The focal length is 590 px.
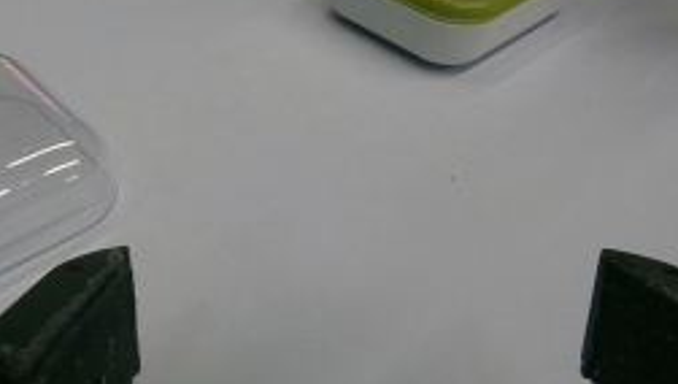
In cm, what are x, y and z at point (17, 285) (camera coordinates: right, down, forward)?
(-10.4, 3.0, 18.3)

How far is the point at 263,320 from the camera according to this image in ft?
0.61

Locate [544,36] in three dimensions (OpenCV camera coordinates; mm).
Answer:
(115, -86, 343)

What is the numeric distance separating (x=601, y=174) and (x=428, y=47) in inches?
3.93

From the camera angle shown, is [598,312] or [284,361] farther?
[284,361]

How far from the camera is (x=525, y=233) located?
0.23m

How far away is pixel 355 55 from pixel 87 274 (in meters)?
0.24

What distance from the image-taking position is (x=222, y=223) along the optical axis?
21.4cm

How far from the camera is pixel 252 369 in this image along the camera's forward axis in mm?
173

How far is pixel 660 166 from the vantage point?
269 millimetres

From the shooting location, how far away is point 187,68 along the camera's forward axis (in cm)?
28.1

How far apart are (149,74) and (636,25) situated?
0.928ft

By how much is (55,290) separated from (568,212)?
0.21 meters

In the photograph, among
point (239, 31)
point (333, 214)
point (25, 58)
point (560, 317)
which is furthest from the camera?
point (239, 31)

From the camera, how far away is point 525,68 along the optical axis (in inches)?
12.43

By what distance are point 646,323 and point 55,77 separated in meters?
0.26

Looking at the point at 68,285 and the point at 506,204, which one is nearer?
the point at 68,285

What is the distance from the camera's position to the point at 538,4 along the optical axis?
1.042ft

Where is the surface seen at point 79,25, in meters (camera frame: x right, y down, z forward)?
(-0.131, -0.083, 0.296)

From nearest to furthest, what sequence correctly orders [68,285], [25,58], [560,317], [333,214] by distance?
[68,285] < [560,317] < [333,214] < [25,58]

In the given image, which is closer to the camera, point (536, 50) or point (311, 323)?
point (311, 323)

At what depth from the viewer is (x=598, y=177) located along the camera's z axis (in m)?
0.26

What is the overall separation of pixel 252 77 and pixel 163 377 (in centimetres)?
15.9
